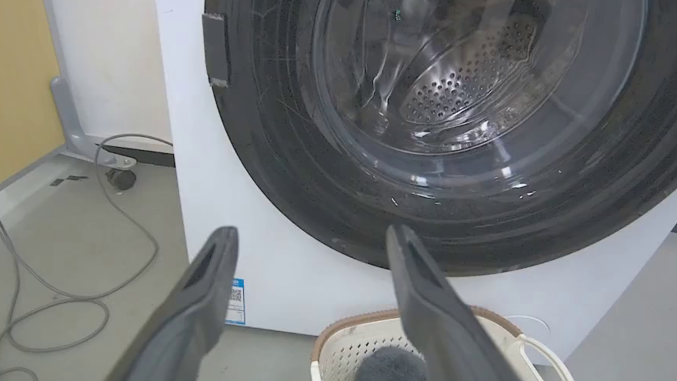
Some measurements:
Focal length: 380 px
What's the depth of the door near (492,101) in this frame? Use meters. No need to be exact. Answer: 0.43 meters
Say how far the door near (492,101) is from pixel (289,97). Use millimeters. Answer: 227 millimeters
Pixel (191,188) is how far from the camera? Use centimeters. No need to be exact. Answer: 47 centimeters
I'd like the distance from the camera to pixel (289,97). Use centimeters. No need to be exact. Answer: 39 centimeters
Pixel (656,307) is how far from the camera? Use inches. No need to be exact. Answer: 32 inches
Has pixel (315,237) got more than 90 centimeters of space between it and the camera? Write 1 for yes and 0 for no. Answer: 0
